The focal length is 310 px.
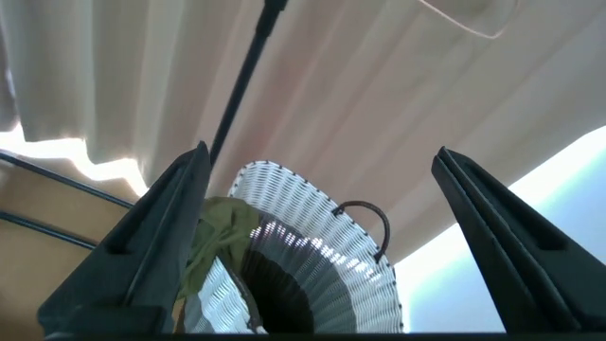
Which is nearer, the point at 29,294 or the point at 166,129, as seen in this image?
the point at 29,294

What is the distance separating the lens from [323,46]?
2.516 feet

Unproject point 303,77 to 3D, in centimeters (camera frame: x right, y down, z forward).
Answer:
(0.9, -25.3, 82.5)

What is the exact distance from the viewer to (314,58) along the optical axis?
2.584 feet

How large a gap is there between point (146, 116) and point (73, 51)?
231mm

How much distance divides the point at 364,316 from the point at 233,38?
0.725 m

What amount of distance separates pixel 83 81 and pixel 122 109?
115mm

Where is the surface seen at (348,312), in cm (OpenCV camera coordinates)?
(11.6, 33.4, 72.7)

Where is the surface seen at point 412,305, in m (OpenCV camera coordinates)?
(0.390, 0.466, 1.062)

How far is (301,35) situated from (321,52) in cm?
6.7

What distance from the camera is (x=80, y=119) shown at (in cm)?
92.3

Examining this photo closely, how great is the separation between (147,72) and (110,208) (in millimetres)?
412

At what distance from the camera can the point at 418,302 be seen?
1040mm

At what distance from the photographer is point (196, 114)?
0.907 meters

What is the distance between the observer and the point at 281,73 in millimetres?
818

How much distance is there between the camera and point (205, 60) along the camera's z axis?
790 millimetres

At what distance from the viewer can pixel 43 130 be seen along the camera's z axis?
3.003 feet

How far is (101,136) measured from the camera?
0.954m

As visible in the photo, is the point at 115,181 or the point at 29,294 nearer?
the point at 29,294

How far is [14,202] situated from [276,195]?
0.686 meters
